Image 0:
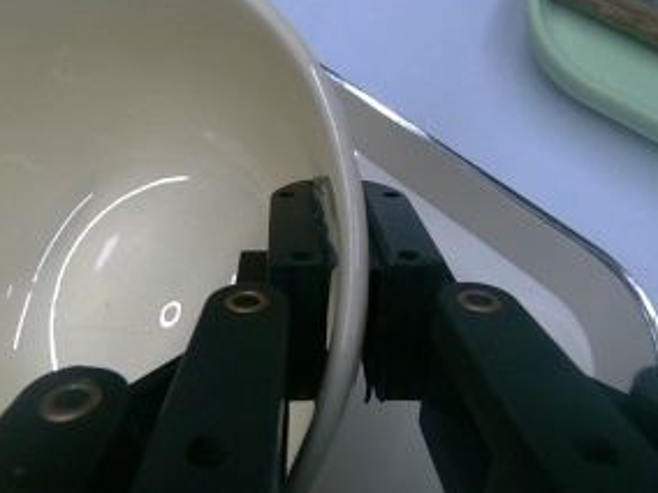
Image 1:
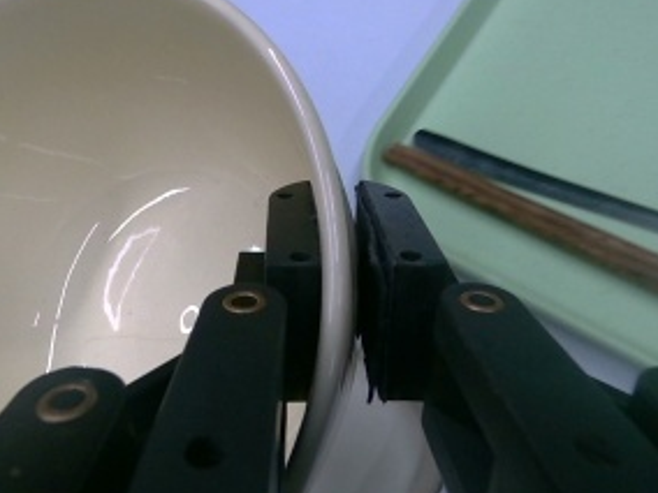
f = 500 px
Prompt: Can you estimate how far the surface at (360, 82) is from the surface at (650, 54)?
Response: 10.8 cm

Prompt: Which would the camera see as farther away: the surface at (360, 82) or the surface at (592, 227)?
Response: The surface at (360, 82)

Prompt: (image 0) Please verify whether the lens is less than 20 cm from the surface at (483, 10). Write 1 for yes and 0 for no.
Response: 1

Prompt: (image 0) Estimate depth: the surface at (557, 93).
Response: 14.1 cm

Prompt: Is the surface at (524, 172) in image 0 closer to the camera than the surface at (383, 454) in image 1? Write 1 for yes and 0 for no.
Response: 1

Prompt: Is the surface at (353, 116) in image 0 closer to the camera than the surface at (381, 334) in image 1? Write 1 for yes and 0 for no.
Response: 0

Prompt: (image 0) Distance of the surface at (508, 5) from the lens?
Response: 15.1 cm

